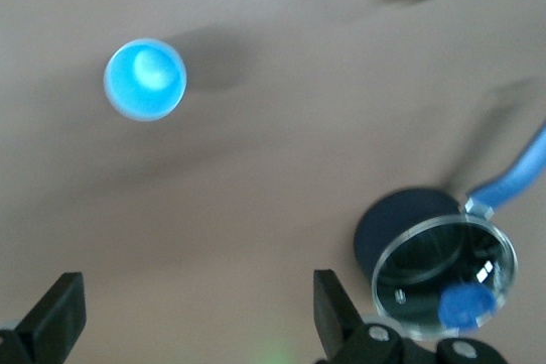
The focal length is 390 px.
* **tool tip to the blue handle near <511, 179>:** 40cm.
